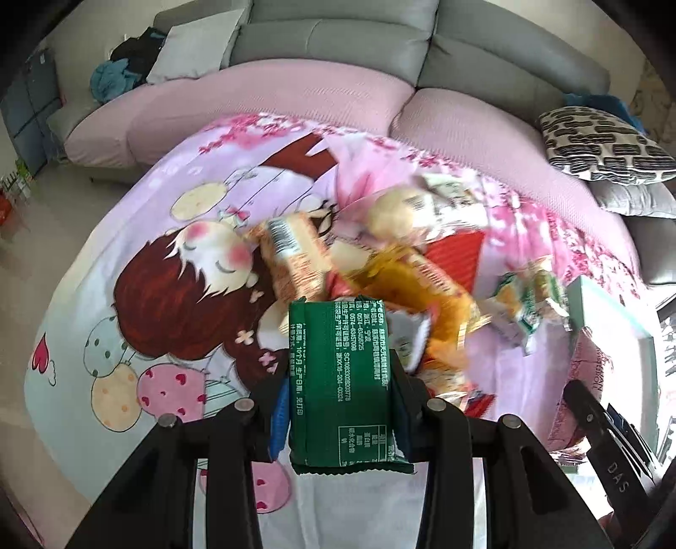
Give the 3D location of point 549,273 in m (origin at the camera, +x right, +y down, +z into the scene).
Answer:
(0.206, -0.017, 0.190)

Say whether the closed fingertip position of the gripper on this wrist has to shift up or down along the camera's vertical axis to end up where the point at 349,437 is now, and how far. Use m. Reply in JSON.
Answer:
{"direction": "down", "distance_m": 0.019}

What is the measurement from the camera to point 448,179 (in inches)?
11.23

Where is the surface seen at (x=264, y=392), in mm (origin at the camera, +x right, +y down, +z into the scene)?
(-25, 36, 83)

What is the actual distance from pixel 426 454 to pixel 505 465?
2.5cm

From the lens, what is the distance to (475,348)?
0.20 metres

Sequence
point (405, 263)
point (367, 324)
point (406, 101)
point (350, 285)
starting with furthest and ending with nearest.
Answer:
point (406, 101) > point (350, 285) > point (405, 263) > point (367, 324)

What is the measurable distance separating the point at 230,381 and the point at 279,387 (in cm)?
10.8

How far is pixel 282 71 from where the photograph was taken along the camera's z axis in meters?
0.54

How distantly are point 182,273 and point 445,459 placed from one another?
0.768 feet

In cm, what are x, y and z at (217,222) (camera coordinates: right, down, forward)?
(-11.7, -6.7, 22.9)

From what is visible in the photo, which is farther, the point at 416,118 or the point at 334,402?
the point at 416,118

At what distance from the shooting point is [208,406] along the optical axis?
16.0cm

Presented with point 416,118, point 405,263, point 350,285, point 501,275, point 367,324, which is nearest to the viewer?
point 367,324

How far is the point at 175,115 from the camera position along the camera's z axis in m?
0.45

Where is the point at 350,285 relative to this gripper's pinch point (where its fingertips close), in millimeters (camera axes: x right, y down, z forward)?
(10, -39, 67)

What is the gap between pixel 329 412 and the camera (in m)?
0.09

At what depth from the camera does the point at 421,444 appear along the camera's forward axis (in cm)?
6.4

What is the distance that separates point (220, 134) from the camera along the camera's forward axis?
1.051 ft

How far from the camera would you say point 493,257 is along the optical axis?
24.8 centimetres

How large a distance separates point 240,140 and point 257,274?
0.23 metres

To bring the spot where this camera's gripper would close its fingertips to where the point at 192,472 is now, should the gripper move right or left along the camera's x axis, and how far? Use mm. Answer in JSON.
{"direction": "left", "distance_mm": 44}

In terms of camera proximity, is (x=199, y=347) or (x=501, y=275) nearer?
(x=199, y=347)

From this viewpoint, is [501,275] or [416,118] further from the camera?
[416,118]

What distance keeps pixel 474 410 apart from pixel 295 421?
12.8cm

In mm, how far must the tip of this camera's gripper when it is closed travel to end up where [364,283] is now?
84

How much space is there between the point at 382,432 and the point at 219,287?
178mm
